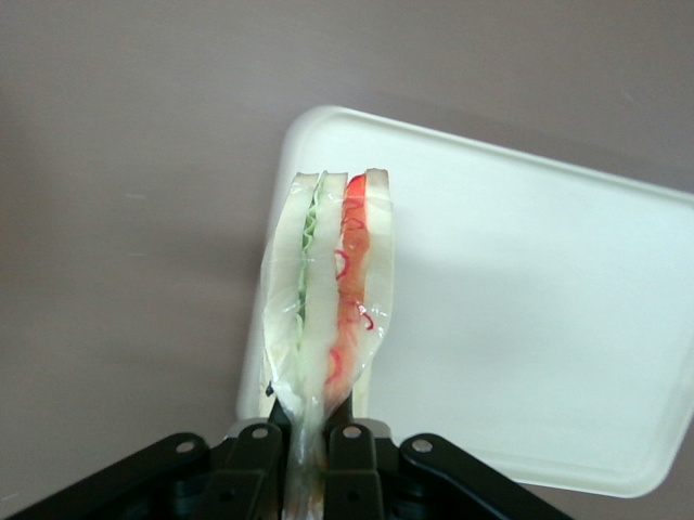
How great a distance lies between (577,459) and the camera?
37.5 cm

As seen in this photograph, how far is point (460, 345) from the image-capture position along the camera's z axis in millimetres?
342

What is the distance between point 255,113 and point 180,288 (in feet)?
0.464

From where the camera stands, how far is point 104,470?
0.099m

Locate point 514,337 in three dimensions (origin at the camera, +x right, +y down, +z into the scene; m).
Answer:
(0.135, 0.059, 0.344)

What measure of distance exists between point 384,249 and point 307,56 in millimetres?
179

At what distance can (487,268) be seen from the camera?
1.082 ft

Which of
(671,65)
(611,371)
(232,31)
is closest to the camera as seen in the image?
(232,31)

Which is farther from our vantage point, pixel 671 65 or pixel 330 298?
pixel 671 65

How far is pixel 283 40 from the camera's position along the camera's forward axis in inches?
11.32

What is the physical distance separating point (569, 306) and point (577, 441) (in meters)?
0.128

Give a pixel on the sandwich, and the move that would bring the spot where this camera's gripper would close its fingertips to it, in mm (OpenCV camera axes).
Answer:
(331, 294), offset (5, -41, 4)

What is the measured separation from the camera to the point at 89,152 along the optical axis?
11.53 inches

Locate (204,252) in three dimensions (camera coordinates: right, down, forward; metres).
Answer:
(-0.109, -0.010, 0.314)

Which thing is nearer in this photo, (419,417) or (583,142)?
(583,142)

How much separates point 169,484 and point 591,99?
35.4 cm

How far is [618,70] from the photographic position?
30.8 centimetres

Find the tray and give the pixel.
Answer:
(519, 325)

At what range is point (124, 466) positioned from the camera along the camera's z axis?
10.2 centimetres
